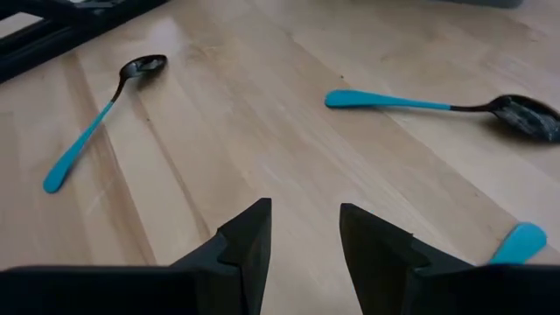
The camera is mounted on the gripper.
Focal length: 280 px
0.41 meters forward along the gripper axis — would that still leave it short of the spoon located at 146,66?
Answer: no
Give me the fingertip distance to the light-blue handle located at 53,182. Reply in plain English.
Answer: 0.289 meters, roughly.
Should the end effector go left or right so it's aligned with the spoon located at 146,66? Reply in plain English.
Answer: I'd say left.
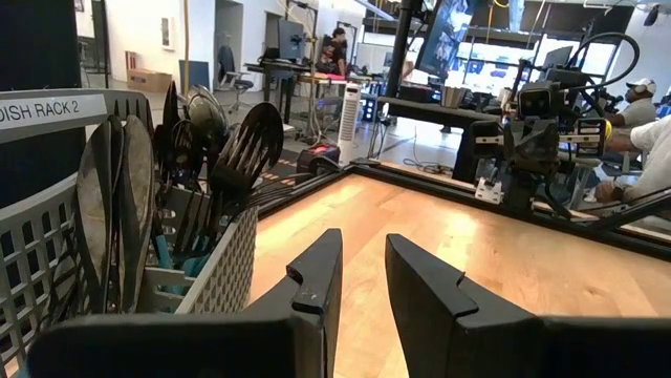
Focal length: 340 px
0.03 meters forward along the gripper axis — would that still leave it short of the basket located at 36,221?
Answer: yes
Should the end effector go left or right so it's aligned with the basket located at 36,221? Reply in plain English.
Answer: I'd say left.
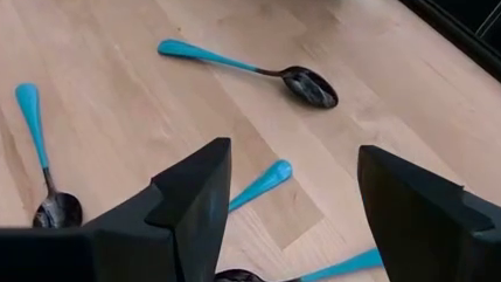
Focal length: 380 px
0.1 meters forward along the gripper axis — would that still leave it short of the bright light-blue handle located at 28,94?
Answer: yes
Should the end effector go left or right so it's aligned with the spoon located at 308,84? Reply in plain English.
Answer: I'd say right.
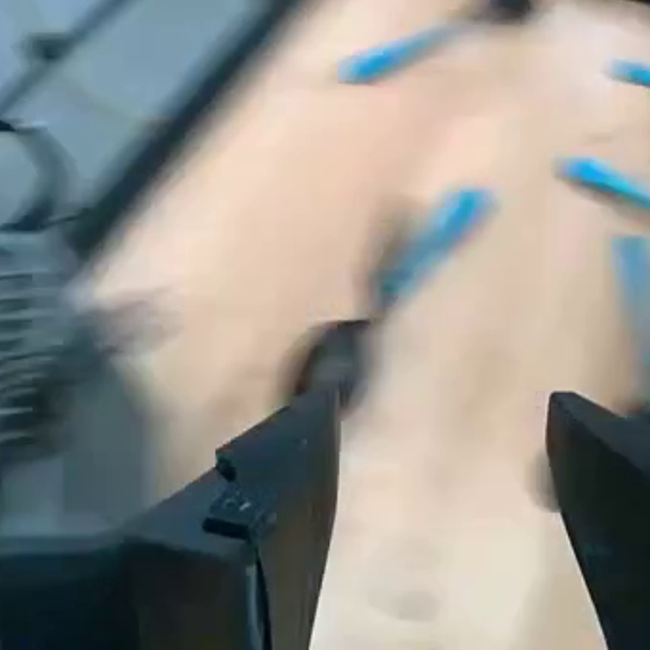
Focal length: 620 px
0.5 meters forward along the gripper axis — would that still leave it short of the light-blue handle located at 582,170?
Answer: no
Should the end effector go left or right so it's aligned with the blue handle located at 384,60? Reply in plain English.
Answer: I'd say left.
